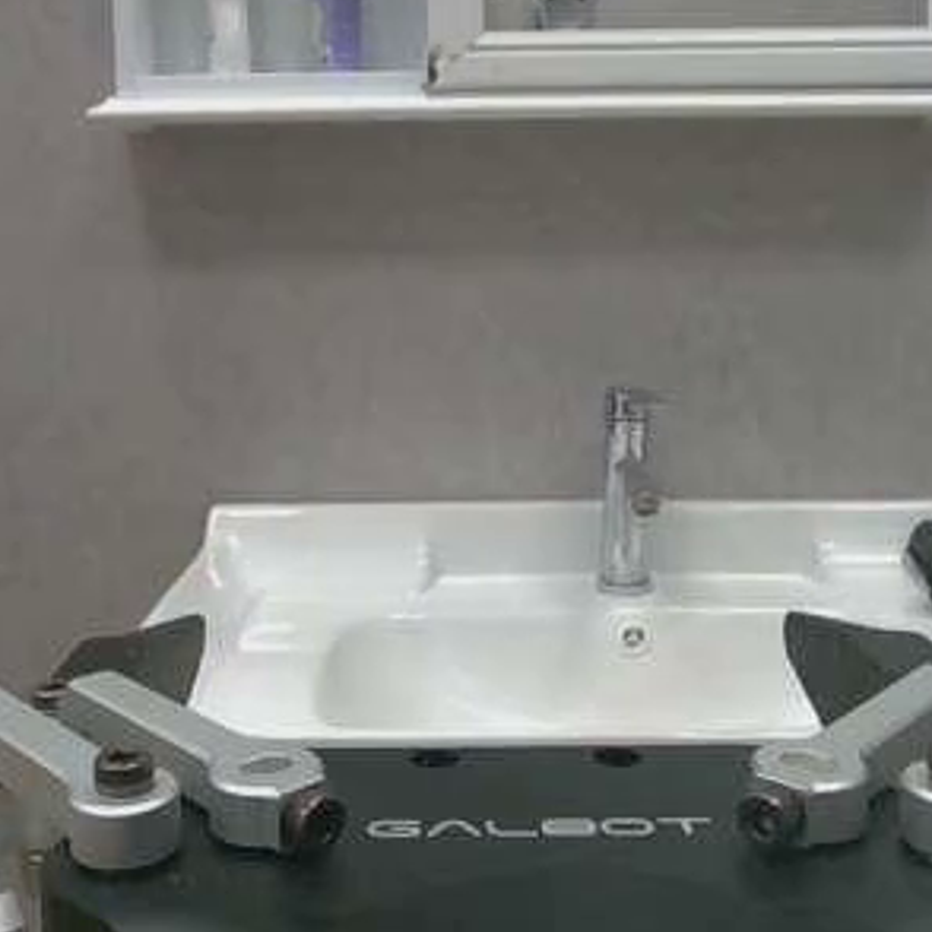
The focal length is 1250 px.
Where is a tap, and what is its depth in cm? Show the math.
Pixel: (629, 407)
Edge pixels: (627, 595), (636, 392)
Apparent span = √((636 − 627)² + (595 − 392)²) = 203 px
Real span ≈ 19.2 cm
Depth = focal length × real span ÷ apparent span = 1250 × 19.2 ÷ 203 = 118.2 cm
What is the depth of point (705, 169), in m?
1.194
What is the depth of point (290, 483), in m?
1.238
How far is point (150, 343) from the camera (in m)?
1.227
